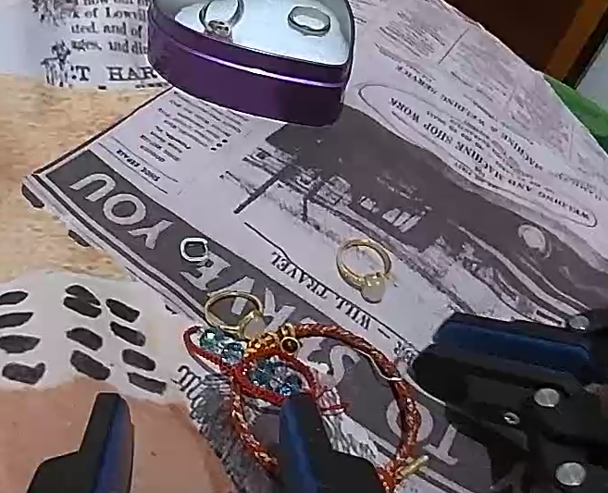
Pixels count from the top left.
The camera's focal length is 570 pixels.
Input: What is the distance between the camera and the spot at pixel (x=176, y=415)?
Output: About 5.4 inches
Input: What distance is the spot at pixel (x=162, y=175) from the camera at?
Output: About 8.5 inches
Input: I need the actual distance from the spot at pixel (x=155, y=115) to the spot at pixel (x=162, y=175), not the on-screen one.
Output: About 1.5 inches
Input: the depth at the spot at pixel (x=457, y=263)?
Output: About 8.4 inches
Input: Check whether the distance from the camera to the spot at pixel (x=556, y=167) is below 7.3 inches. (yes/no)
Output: No
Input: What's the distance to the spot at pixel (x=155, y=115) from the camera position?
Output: About 9.4 inches
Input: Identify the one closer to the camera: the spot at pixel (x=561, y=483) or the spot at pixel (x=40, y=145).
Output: The spot at pixel (x=561, y=483)
